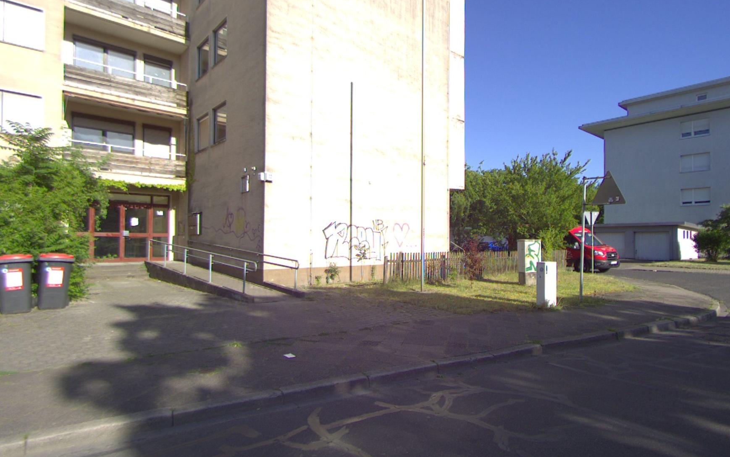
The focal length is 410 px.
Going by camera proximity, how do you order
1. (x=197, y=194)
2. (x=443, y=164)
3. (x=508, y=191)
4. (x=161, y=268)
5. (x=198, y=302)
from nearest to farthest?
(x=198, y=302)
(x=161, y=268)
(x=197, y=194)
(x=443, y=164)
(x=508, y=191)

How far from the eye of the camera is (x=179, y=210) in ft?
57.4

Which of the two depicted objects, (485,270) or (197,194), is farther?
(197,194)

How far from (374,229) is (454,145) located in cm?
605

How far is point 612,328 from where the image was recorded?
23.6 ft

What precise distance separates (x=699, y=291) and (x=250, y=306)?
1395cm

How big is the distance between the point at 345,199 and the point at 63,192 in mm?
7542

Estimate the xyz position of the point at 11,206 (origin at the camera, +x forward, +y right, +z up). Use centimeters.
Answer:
(852, -716, 43)

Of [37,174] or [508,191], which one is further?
[508,191]

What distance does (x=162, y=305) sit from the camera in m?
8.75

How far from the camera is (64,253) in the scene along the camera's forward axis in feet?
29.0

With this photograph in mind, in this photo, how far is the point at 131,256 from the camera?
16.9 metres

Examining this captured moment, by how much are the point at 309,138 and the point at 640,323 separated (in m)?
9.69

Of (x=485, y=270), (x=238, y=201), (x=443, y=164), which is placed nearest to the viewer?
(x=238, y=201)

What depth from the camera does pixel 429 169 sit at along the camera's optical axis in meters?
16.6

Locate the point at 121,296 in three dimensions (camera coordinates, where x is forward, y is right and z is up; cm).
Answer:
(1011, -589, -157)

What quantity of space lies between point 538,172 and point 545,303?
42.1 ft

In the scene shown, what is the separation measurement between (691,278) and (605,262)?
4.11 m

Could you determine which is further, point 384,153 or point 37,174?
point 384,153

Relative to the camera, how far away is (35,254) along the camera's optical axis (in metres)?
8.60

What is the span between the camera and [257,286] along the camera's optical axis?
440 inches

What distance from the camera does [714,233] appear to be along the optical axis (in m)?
27.6

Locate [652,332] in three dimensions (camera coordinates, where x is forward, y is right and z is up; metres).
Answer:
(7.34, 5.19, -1.81)
